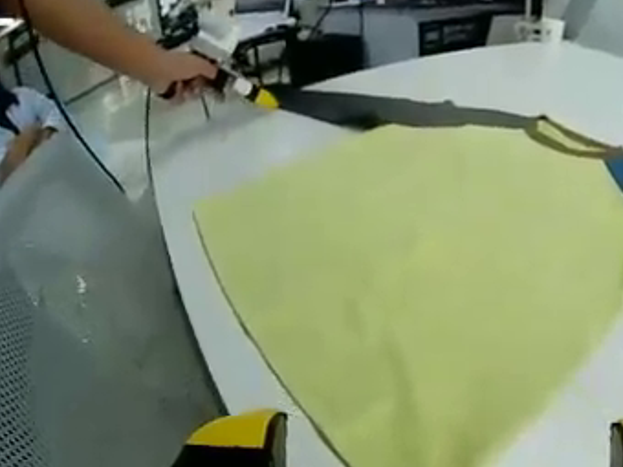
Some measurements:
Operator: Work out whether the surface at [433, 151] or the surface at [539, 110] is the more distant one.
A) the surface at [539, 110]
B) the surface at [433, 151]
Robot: A
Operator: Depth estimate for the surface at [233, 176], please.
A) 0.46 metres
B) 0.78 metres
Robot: A
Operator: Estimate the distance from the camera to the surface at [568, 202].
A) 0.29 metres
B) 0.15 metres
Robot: A
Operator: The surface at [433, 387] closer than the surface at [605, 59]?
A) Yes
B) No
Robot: A
